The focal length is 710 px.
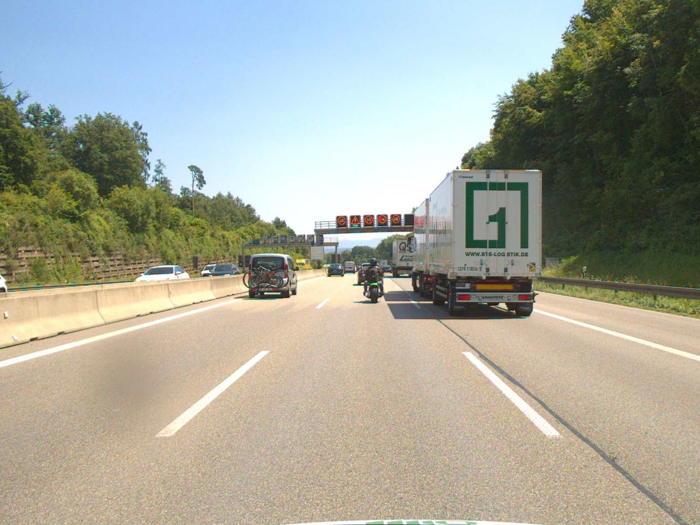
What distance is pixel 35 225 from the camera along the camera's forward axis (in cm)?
6502

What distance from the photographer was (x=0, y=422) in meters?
6.98

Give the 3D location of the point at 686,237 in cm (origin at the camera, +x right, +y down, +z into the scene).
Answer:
(1624, -113, 3335)

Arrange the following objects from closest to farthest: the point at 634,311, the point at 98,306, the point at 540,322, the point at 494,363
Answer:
1. the point at 494,363
2. the point at 98,306
3. the point at 540,322
4. the point at 634,311

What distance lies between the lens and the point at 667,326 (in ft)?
55.8

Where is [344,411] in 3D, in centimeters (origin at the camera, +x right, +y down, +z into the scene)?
(-5, 147, 735)

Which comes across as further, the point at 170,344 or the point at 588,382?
the point at 170,344

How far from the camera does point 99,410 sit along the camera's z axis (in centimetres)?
743

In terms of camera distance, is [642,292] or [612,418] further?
[642,292]

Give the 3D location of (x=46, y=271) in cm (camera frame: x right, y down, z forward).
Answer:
(-2717, 76, 6478)

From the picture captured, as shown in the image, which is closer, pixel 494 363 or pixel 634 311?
pixel 494 363

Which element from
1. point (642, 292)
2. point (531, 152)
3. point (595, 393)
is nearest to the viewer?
point (595, 393)

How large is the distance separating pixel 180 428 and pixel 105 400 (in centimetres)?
180

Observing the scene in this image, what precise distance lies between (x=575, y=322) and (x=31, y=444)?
14.7 m

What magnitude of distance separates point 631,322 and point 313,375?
1146 cm

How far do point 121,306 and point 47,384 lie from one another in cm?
980

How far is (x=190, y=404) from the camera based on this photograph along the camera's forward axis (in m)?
7.77

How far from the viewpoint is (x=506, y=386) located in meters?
8.68

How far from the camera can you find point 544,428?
6.53 metres

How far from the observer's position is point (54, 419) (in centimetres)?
714

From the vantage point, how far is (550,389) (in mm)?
8570

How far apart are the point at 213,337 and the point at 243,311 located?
7.71m

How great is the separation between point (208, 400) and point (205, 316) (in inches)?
480
